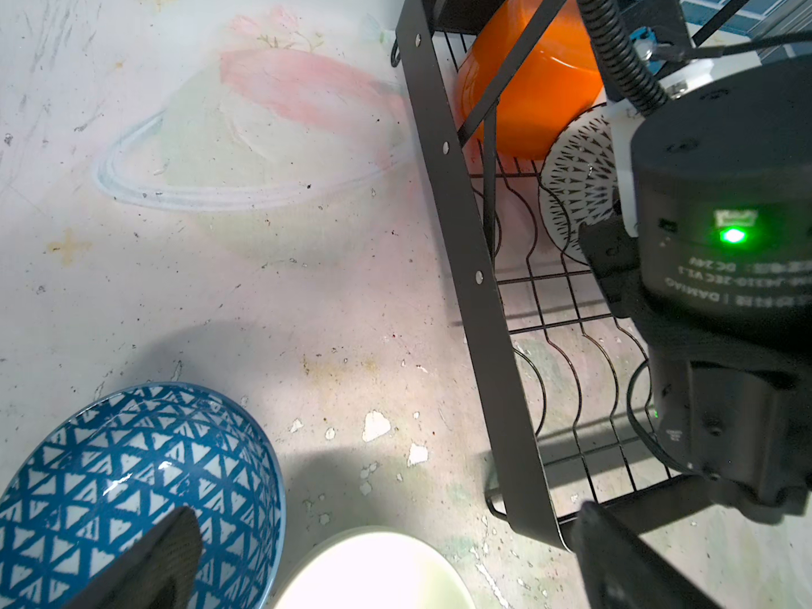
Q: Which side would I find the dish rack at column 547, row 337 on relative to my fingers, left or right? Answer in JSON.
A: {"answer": "right"}
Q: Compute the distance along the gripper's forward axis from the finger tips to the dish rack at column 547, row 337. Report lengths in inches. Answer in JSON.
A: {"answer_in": 7.8}
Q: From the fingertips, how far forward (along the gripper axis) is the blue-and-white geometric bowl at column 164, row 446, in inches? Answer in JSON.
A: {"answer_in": 3.5}
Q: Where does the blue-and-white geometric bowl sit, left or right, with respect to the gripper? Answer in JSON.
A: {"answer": "left"}
